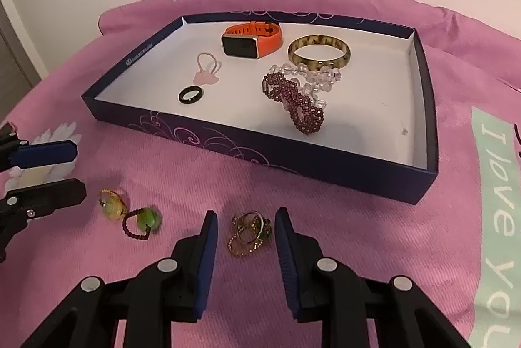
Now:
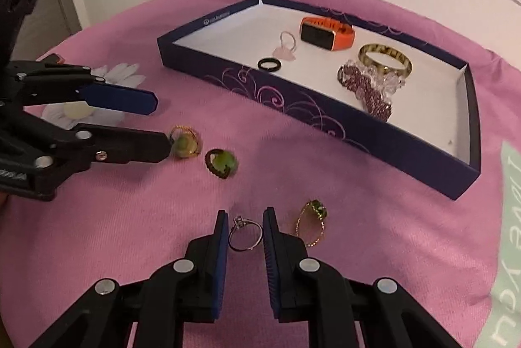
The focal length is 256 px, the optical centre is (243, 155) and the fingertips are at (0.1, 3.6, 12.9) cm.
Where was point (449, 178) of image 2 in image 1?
[401, 185]
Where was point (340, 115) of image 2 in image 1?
[256, 144]
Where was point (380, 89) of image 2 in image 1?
[309, 91]
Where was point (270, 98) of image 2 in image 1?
[187, 137]
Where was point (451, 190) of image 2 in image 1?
[408, 196]
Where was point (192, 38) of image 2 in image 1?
[113, 86]
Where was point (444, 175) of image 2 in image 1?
[394, 183]
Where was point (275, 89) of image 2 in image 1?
[186, 130]
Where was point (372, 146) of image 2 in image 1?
[302, 168]
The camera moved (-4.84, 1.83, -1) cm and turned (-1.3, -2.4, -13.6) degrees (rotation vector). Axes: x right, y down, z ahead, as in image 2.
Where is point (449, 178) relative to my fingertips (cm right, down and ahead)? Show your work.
Same point in image 1: (401, 185)
Lens distortion: too large to triangulate
Depth: about 12.3 cm
Right of the camera: about 13.0 cm
Down from the camera: about 1.5 cm
Offset = (right, down, depth) - fingertips = (13.0, 1.5, 12.3) - (0.1, 3.6, 12.9) = (12.9, -2.1, -0.6) cm
If I closed now, would that point be between the fingertips? no
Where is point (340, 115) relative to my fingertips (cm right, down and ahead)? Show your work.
Same point in image 1: (256, 144)
Lens distortion: too large to triangulate
Depth: about 15.6 cm
Right of the camera: about 6.3 cm
Down from the camera: about -2.6 cm
Offset = (right, down, depth) - fingertips = (6.3, -2.6, 15.6) - (0.1, 3.6, 12.9) = (6.2, -6.2, 2.7) cm
If I closed now, would that point be between the fingertips? no
